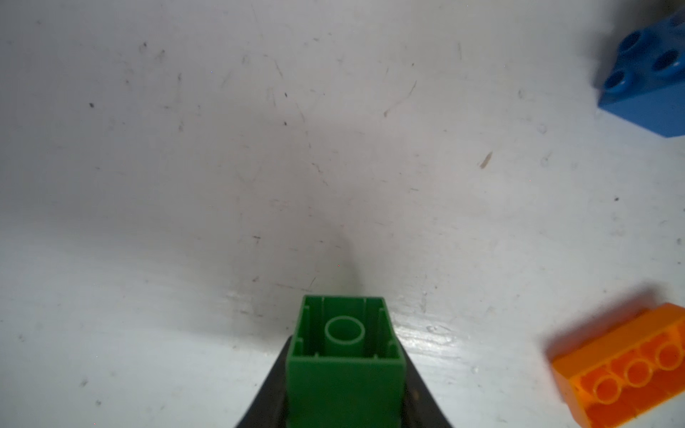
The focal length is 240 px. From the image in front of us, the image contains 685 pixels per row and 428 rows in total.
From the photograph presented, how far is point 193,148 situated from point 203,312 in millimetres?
71

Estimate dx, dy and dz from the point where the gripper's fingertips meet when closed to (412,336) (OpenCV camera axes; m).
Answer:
(0.035, 0.007, 0.023)

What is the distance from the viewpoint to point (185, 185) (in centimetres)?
10.8

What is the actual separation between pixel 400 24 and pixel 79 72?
14.0cm

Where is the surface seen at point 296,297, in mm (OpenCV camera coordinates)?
(-21, 39, 114)

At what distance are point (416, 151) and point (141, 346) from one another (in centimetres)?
15.4

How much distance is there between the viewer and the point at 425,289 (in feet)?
0.376

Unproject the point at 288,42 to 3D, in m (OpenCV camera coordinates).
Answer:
(-0.023, -0.068, 0.105)

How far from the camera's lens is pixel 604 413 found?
4.40 inches

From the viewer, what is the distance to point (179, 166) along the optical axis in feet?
0.353

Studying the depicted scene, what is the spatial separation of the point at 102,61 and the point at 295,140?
8.8 centimetres

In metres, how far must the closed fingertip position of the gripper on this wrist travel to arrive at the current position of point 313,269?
0.033

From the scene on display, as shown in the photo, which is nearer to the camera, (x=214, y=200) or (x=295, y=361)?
(x=295, y=361)

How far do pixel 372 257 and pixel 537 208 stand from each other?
0.080 meters

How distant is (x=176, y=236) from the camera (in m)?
0.110

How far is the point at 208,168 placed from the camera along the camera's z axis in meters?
0.108

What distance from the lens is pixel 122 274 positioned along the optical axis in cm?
11.0

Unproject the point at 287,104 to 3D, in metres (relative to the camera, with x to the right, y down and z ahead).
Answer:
(-0.024, -0.043, 0.107)

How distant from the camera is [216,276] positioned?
0.368 ft

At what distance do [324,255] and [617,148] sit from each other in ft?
0.473

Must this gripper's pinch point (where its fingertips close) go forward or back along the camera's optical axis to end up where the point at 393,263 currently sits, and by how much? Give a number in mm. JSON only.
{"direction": "forward", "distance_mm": 20}

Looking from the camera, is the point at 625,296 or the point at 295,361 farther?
the point at 625,296

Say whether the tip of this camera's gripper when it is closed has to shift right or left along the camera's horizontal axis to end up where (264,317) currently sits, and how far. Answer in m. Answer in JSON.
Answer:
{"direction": "left", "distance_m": 0.036}

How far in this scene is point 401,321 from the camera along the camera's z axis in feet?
0.381
